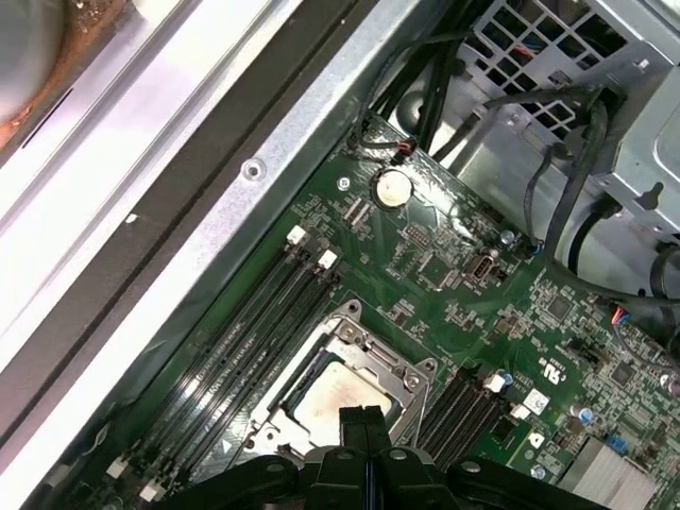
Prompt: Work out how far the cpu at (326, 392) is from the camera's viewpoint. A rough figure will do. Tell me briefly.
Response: 23 centimetres, roughly.

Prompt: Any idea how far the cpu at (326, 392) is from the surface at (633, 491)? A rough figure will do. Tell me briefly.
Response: 19 centimetres or so.

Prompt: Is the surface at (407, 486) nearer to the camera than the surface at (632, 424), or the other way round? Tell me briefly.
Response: the surface at (407, 486)

